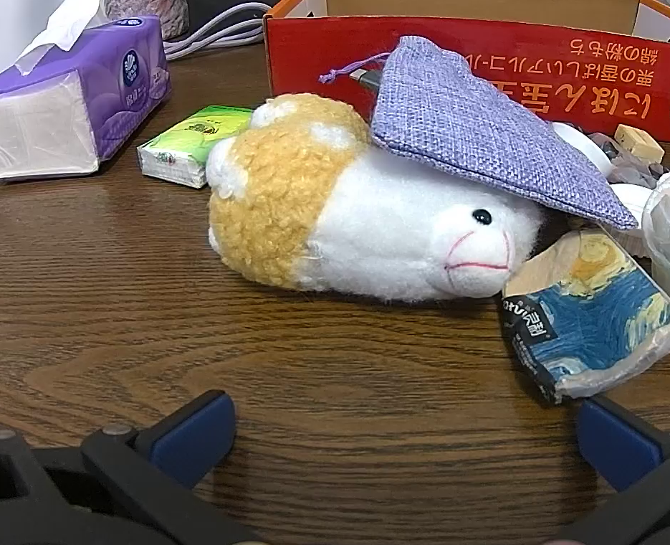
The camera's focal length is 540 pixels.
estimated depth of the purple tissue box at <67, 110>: 0.272 meters
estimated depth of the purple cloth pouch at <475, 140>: 0.170 meters
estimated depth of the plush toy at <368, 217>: 0.166 meters
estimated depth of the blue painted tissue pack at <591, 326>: 0.149 meters
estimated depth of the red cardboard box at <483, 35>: 0.272 meters
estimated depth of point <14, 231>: 0.259 meters
